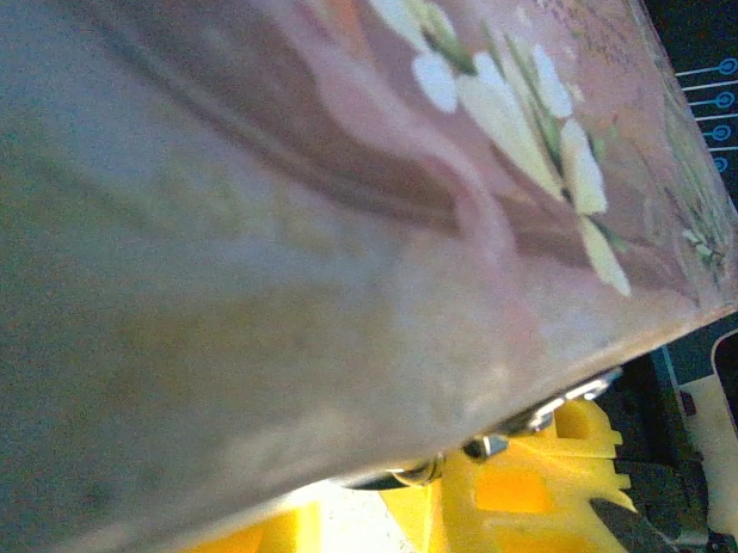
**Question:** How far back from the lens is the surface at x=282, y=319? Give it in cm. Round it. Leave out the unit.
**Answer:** 5

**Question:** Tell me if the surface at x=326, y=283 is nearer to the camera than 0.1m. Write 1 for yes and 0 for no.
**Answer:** 1

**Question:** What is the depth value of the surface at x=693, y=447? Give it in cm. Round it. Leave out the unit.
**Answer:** 13

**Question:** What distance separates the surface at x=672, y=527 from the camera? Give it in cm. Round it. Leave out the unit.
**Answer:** 12

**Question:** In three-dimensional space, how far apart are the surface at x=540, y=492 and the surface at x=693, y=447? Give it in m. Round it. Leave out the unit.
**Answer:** 0.10

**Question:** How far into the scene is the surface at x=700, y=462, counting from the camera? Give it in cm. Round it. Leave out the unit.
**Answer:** 13

